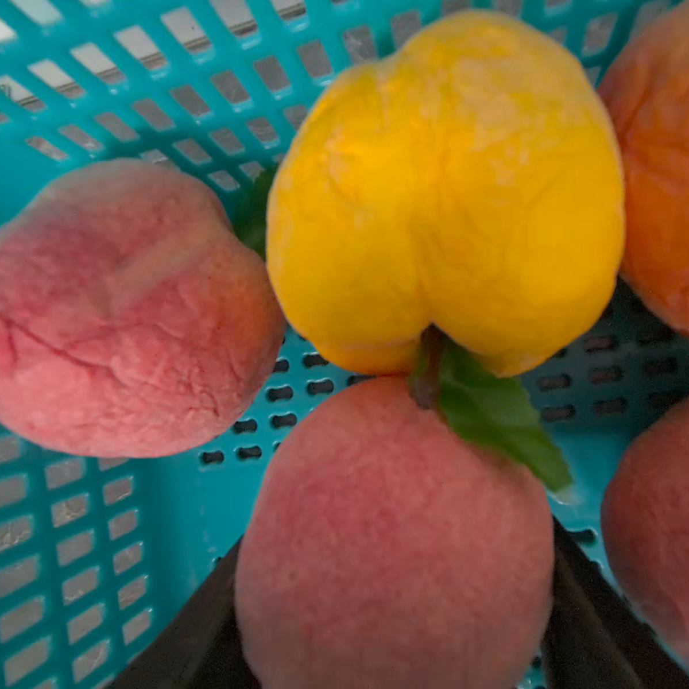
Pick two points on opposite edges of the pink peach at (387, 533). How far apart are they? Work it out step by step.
Actual span ≈ 5.9 cm
Opposite edges: (246, 533), (552, 533)
Span in pixels = 552 - 246 = 306 px
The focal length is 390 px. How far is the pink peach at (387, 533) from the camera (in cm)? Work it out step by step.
Distance = focal length · actual span / span in pixels = 390 · 5.9 / 306 = 7.5 cm
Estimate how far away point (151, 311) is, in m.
0.081
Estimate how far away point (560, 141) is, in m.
0.061
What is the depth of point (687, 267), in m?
0.070
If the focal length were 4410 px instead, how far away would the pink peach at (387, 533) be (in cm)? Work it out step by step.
Distance = focal length · actual span / span in pixels = 4410 · 5.9 / 306 = 85.0 cm
